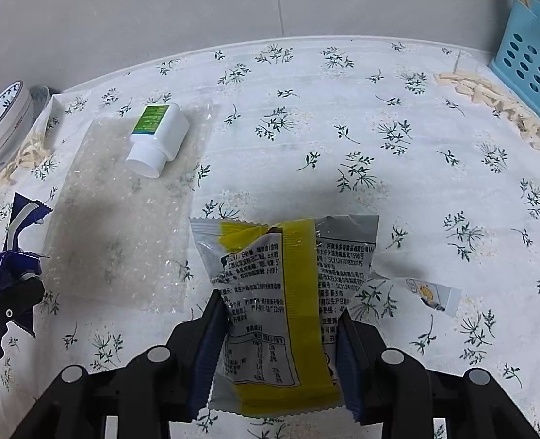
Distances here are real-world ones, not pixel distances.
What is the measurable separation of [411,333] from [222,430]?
161 millimetres

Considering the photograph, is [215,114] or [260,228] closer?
[260,228]

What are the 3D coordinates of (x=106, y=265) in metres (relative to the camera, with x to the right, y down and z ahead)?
(-0.156, 0.043, 0.253)

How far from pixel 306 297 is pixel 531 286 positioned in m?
0.241

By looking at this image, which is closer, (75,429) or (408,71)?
(75,429)

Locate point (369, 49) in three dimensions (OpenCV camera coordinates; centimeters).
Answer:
(12.8, -22.2, 33.0)

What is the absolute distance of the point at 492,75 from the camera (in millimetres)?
270

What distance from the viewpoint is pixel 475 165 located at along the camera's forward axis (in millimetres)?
242

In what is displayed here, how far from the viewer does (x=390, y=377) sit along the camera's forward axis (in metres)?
0.066

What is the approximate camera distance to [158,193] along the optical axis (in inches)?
10.88

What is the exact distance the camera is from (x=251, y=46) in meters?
0.354

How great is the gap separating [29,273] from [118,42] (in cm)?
35.9

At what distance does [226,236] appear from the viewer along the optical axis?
0.122 meters

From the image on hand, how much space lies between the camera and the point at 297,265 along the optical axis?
103 mm

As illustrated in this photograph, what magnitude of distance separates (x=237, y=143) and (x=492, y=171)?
26.1 centimetres

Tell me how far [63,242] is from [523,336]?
0.462m

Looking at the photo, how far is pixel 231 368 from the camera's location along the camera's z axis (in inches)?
4.44

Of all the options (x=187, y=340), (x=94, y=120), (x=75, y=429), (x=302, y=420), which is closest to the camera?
(x=75, y=429)

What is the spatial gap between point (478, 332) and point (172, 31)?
48.9 cm

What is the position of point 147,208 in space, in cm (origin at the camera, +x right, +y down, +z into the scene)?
(-11.8, -1.1, 27.2)

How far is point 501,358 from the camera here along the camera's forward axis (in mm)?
170

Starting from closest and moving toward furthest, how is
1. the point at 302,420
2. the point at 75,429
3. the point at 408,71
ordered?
the point at 75,429 → the point at 302,420 → the point at 408,71

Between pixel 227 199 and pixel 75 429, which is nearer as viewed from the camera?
pixel 75 429
